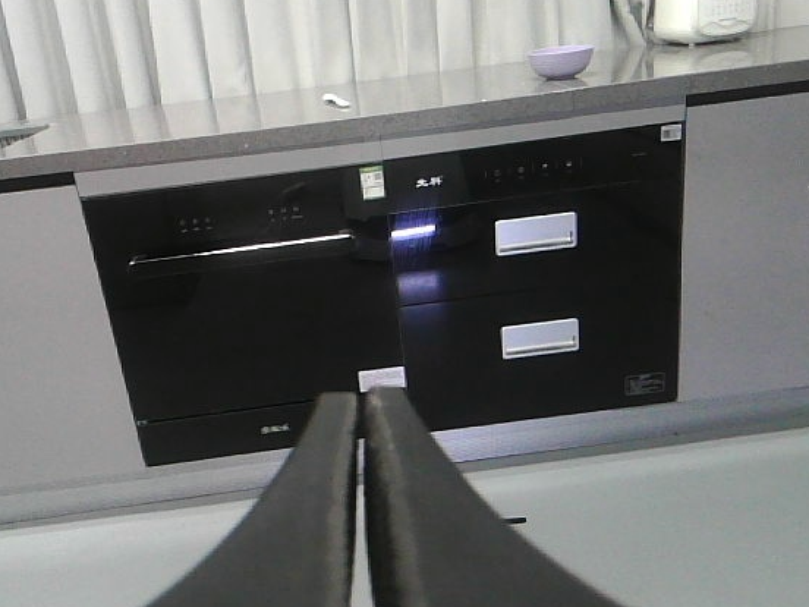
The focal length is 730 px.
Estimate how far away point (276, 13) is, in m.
1.942
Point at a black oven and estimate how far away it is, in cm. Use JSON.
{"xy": [242, 329], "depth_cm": 150.0}
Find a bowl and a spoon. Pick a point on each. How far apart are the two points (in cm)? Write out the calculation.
Bowl: at (562, 60), depth ≈ 145.8 cm
Spoon: at (336, 101), depth ≈ 156.3 cm
Gap across the image ≈ 45.6 cm
Depth gap = 156.3 − 145.8 = 10.5 cm
Distance = √(gap across the image² + depth gap²) = √(45.6² + 10.5²) = 46.8 cm
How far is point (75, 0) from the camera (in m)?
1.910
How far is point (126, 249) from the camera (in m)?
1.433
